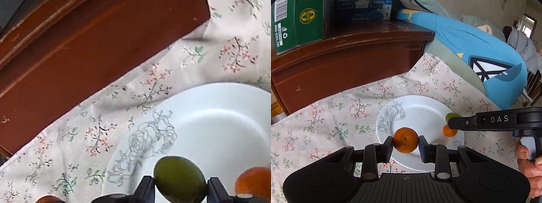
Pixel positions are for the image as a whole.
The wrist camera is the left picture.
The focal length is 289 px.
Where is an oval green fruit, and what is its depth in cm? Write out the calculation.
Location: (179, 182)
Edge pixels: (165, 198), (194, 163)
Size in the image = sqrt((194 - 165)^2 + (198 - 163)^2) = 45 px
Actual size ≈ 2.3 cm
Distance = focal length * actual size / size in the image = 289 * 2.3 / 45 = 14.8 cm
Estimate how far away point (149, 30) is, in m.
0.36
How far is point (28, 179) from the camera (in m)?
0.39
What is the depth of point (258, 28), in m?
0.32
